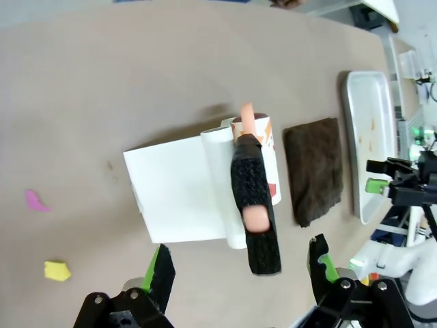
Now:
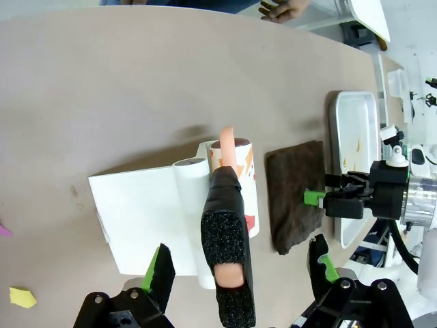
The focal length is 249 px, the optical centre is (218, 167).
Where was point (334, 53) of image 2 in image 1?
[342, 35]
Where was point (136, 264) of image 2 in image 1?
[168, 232]
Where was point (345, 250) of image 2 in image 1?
[365, 226]
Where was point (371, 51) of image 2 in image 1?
[381, 34]
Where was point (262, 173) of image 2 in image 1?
[281, 148]
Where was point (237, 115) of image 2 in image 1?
[255, 94]
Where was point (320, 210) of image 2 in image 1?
[339, 184]
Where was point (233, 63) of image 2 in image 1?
[248, 48]
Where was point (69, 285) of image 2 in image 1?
[104, 256]
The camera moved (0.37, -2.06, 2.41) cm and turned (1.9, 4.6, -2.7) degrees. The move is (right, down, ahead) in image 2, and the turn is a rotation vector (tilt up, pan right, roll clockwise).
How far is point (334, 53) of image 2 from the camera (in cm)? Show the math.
Same point in image 1: (342, 35)
Lens distortion: too large to triangulate
Estimated depth: about 47.4 cm
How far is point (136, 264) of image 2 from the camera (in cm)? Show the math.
Same point in image 1: (168, 232)
Lens distortion: too large to triangulate
Estimated depth: about 21.5 cm
